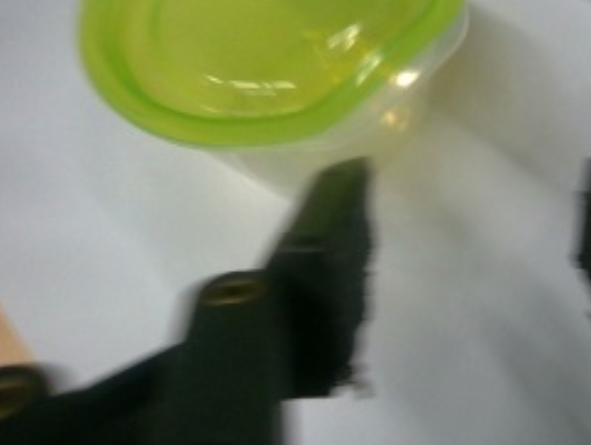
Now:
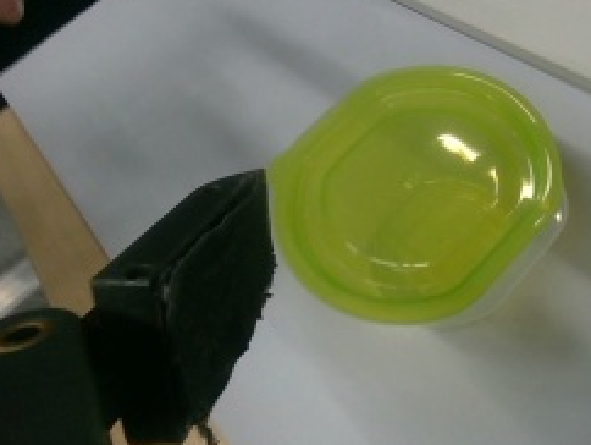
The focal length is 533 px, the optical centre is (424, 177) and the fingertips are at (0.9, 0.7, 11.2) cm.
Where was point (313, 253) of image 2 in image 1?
[130, 70]
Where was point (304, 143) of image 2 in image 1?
out of view
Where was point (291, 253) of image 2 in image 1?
[97, 67]
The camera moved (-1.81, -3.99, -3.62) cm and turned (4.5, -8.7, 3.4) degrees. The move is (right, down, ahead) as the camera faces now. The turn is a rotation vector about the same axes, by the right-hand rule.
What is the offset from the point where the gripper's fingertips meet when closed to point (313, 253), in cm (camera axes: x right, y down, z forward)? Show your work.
In image 1: (130, 70)
Lens distortion: small
Without the rotation = (130, 70) rotated by (-4.5, 8.7, -3.4) degrees = (227, 133)
Shift in y = 133 - 253 = -120 px
Pixels from centre = 133 - 177 = -44 px
Depth = (focal length * move down - pixels from centre * move ahead) / shift = (533 * (-3.99) - (-44) * (-3.62)) / (-120) = (-2126.67 - 159.28) / (-120) = -2285.95 / (-120) = 19.0 cm
Right of the camera = (x - centre x) * depth / focal length = (313 - 424) * 19.0 / 533 = -4.0 cm
Down from the camera = (y - centre y) * depth / focal length = (253 - 177) * 19.0 / 533 = 2.7 cm
From the fingertips = (right, down, depth) - fingertips = (-4.0, 2.7, 19.0) - (0.9, 0.7, 11.2) = (-4.9, 2.0, 7.8) cm
Would the fingertips close on that exact spot? no
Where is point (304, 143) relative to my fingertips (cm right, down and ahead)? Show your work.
In image 1: out of view, so can't triangulate
Depth ~ 21.6 cm
Right of the camera = (x - centre x) * depth / focal length = (304 - 424) * 21.6 / 533 = -4.9 cm
Down from the camera = (y - centre y) * depth / focal length = (143 - 177) * 21.6 / 533 = -1.4 cm
From the fingertips = (right, down, depth) - fingertips = (-4.9, -1.4, 21.6) - (0.9, 0.7, 11.2) = (-5.8, -2.1, 10.4) cm
Would the fingertips close on that exact spot? no
